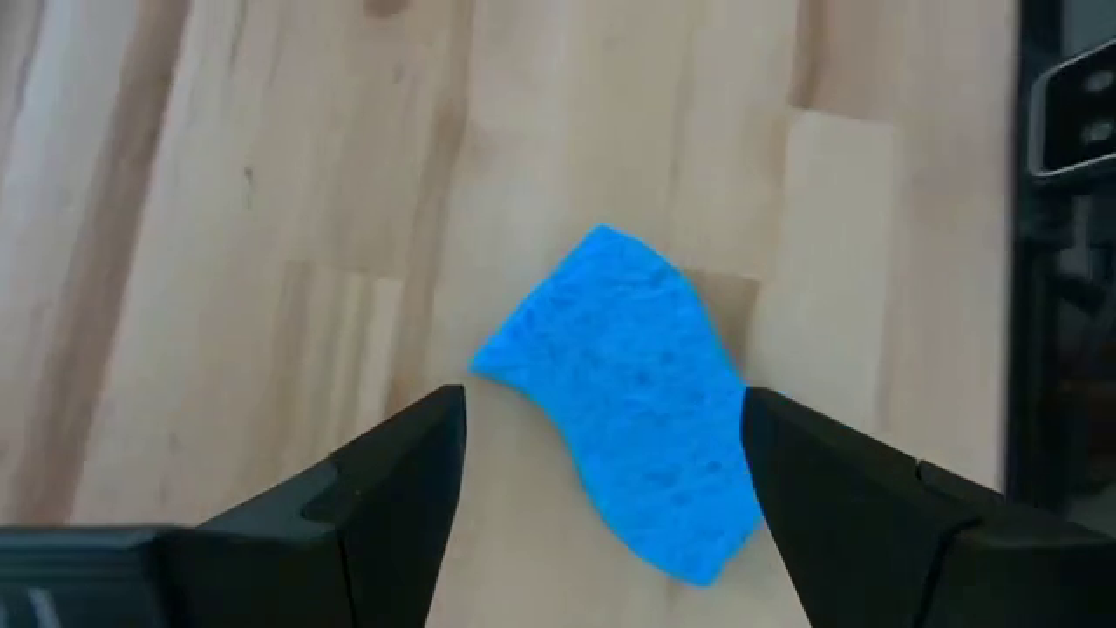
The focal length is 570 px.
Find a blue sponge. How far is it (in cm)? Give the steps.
Position in the image: (605, 348)
Opposite edges: (543, 283), (756, 526)
Apparent size = sqrt((756 - 543)^2 + (526 - 283)^2) = 323 px
True size: about 10.5 cm
Depth = focal length * true size / apparent size = 570 * 10.5 / 323 = 18.5 cm
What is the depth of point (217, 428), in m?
0.180
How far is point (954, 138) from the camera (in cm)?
22.8
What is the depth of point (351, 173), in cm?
19.5
